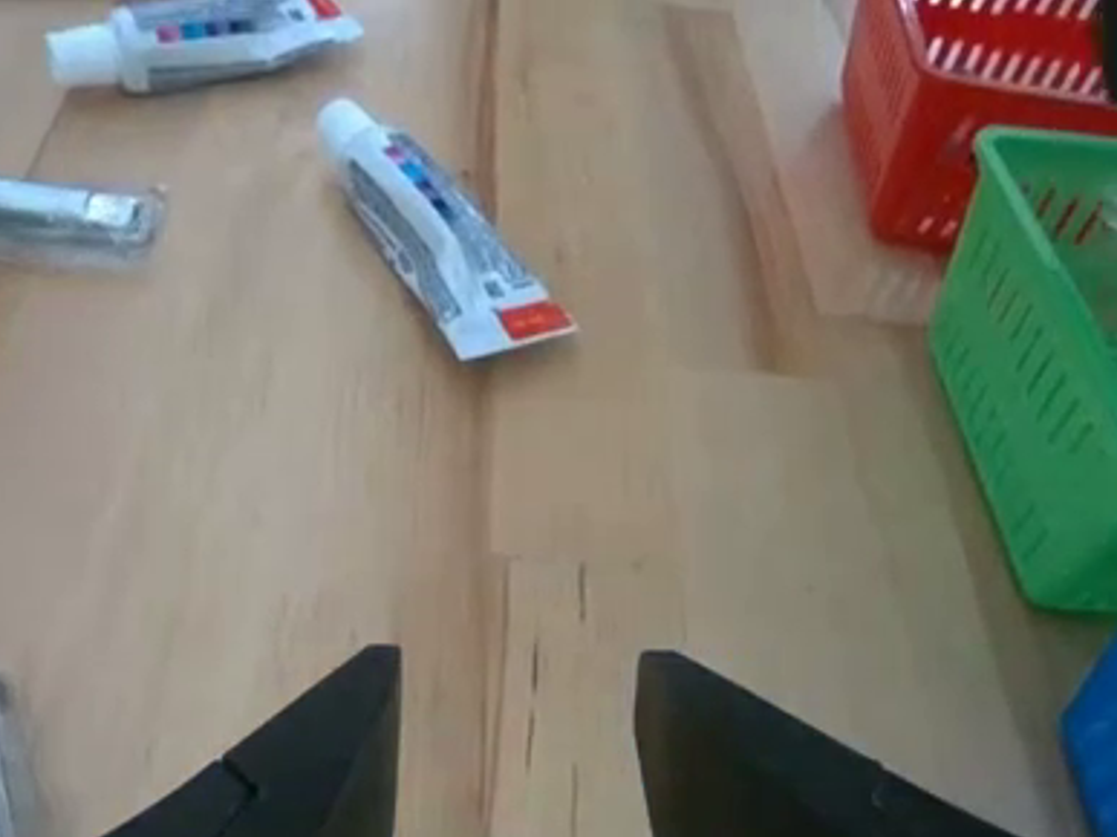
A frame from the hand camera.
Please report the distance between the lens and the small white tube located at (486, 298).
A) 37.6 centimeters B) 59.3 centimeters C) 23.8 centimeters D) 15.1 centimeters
C)

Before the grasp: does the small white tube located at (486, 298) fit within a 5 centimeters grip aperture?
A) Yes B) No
A)

